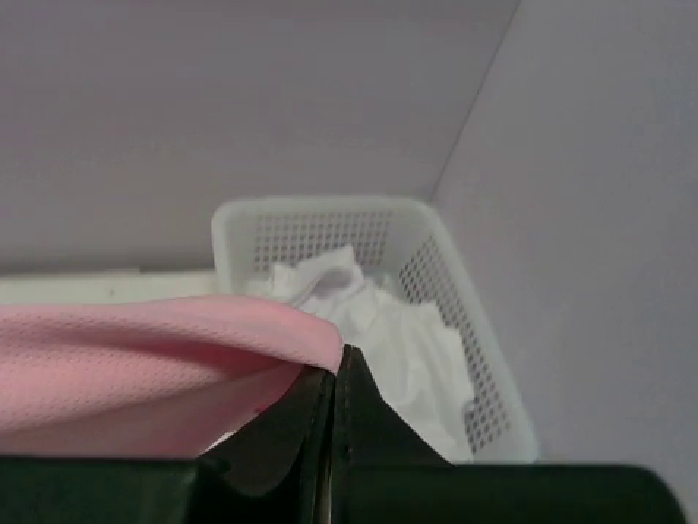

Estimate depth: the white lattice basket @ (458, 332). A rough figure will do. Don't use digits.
Sixty-one centimetres.
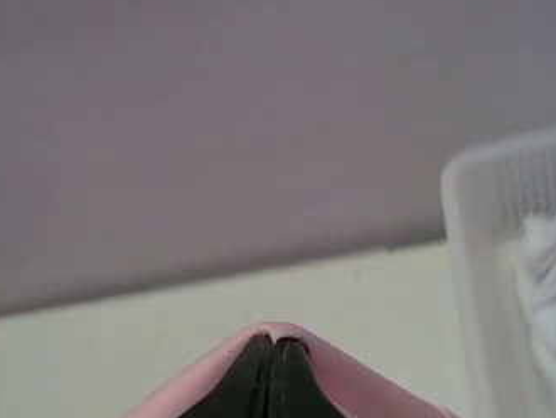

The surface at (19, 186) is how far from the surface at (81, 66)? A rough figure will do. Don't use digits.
Seventeen centimetres.
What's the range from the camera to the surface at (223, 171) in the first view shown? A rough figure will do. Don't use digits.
Sixty centimetres.
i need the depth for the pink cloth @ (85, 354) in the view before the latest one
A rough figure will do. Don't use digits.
Fifteen centimetres.
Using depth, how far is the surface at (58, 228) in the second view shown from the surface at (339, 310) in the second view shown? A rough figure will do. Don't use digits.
Thirty-three centimetres.
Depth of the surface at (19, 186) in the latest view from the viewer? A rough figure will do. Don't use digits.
Seventy centimetres.
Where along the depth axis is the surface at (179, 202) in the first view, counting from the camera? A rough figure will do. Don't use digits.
Sixty-two centimetres.
